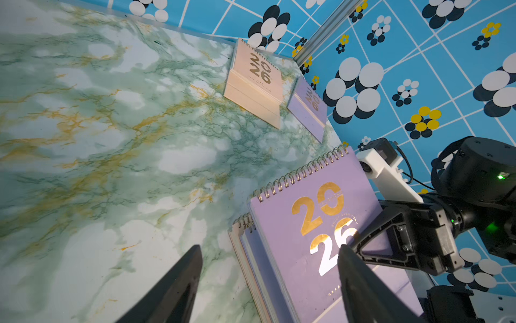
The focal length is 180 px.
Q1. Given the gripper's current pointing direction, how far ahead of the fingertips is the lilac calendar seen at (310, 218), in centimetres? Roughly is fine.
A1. 9 centimetres or so.

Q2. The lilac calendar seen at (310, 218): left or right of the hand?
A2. For the lilac calendar seen at (310, 218), it's right.

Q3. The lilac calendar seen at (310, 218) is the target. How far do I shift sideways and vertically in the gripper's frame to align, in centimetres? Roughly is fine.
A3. Shift 5 centimetres right and 7 centimetres down.

